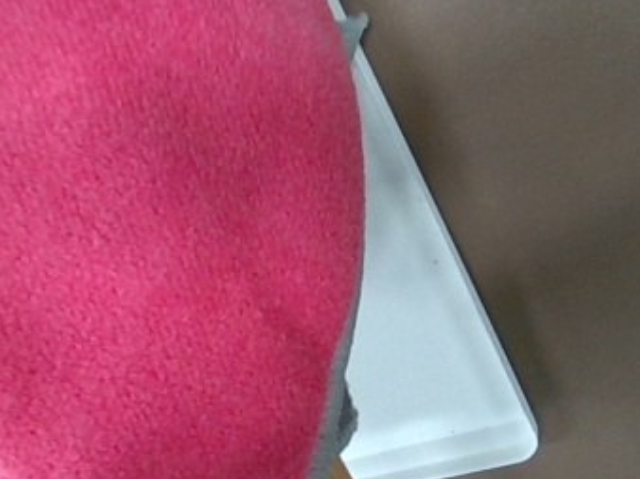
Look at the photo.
Prompt: Estimate the real-world distance between the surface at x=591, y=349 and the surface at x=389, y=247.
(A) 7.5 cm
(B) 15.0 cm
Response: A

Prompt: Now determine: the surface at x=591, y=349 or the surface at x=82, y=434, which is farther from the camera?
(A) the surface at x=591, y=349
(B) the surface at x=82, y=434
Response: A

Prompt: How far away from the viewer does the surface at x=258, y=455 sit?
(A) 14.9 cm
(B) 26.5 cm
Response: A

Prompt: which is deeper the surface at x=296, y=105 or the surface at x=603, y=264
(A) the surface at x=603, y=264
(B) the surface at x=296, y=105
Response: A

Prompt: Please report the distance between the lens and the surface at x=389, y=247.
(A) 51.8 cm
(B) 25.0 cm
(C) 36.0 cm
(D) 74.4 cm
Response: B

Prompt: Depth of the surface at x=491, y=106 from the viewer?
(A) 23.1 cm
(B) 15.6 cm
Response: A

Prompt: Checking: how far is the surface at x=603, y=264 from the surface at x=296, y=105?
(A) 21.9 cm
(B) 12.8 cm
Response: B

